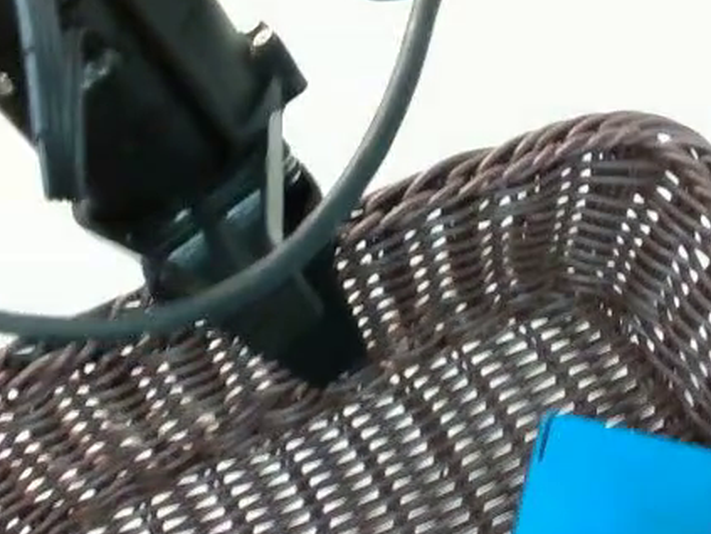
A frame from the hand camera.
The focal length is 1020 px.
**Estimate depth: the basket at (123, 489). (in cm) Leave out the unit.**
40.3

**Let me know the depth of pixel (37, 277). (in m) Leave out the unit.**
0.532

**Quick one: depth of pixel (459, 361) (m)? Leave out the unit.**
0.427

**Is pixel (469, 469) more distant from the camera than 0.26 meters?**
Yes

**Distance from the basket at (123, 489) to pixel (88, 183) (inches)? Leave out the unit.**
7.3

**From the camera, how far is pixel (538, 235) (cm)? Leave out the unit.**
40.5

